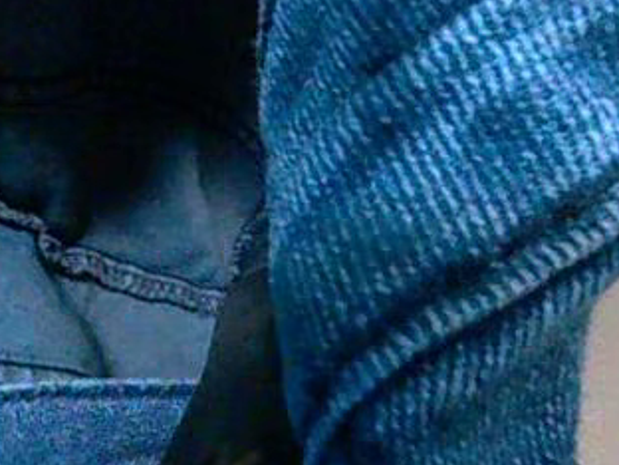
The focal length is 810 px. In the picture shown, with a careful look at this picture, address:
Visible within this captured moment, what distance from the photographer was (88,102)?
0.593 feet

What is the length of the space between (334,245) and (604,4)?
2.5 cm

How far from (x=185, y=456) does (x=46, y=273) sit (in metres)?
0.130

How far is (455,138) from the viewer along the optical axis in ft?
0.182

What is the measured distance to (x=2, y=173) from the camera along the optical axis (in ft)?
0.587

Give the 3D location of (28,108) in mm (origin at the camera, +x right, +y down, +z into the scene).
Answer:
(-62, -27, 175)

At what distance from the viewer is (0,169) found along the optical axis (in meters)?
0.178

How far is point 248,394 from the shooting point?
0.065 m

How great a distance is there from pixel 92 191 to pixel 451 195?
14.6 cm

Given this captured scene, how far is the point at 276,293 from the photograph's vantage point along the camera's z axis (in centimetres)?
6.3

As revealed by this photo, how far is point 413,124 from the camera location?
0.184 ft

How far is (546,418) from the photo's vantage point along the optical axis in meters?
0.057

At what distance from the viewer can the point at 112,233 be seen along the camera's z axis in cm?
19.1

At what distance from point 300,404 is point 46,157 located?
138 millimetres

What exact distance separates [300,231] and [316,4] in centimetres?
1.7

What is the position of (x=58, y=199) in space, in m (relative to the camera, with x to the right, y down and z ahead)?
(-0.058, -0.008, 0.185)

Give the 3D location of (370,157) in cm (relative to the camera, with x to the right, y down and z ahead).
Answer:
(0.4, -0.5, 5.7)
